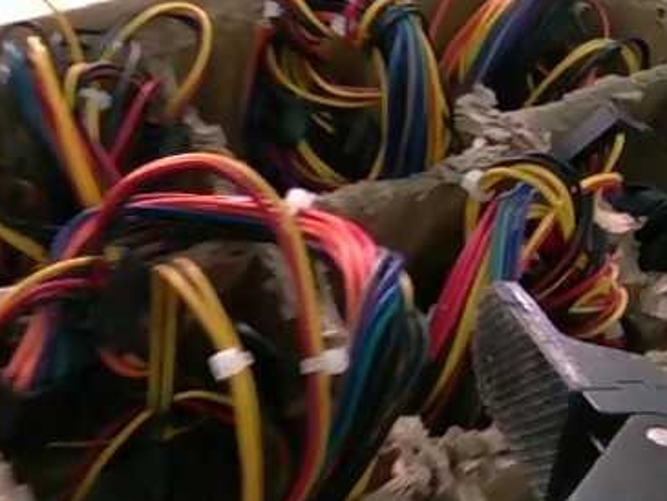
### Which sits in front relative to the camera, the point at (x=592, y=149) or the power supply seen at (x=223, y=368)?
The power supply seen at (x=223, y=368), by the look of it.

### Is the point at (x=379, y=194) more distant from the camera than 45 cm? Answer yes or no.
No

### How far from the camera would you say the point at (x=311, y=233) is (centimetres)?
The point at (x=311, y=233) sits about 18.0 cm away.

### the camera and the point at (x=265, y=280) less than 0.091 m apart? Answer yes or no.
No

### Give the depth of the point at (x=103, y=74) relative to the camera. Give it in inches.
The point at (x=103, y=74) sits about 9.1 in away.

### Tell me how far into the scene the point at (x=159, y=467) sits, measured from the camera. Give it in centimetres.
20.0 cm or so.

